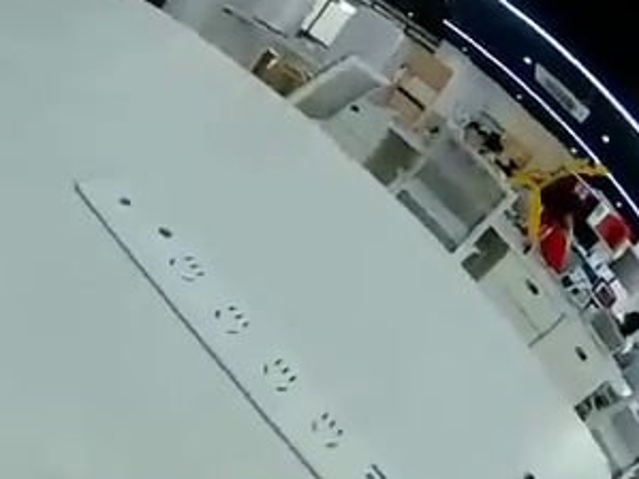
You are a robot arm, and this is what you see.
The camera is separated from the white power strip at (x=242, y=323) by 26.7 cm.
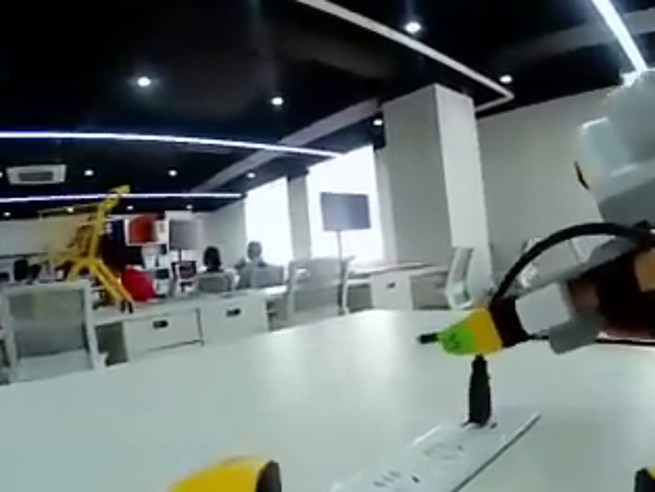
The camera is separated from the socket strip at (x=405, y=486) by 20.7 cm.
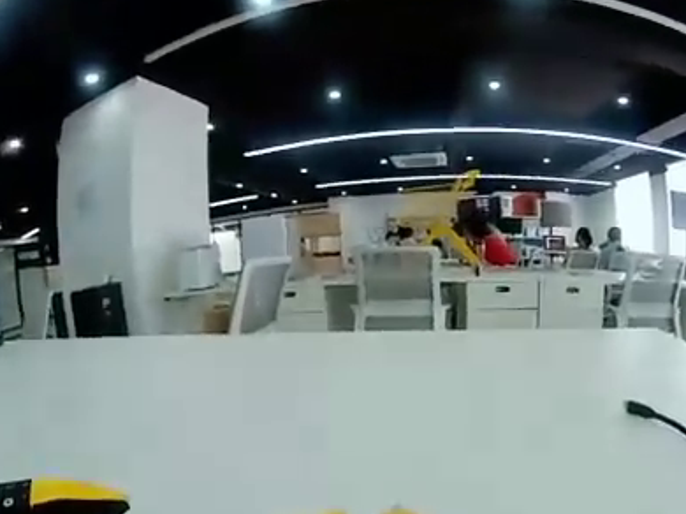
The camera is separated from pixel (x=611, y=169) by 535.8 cm.
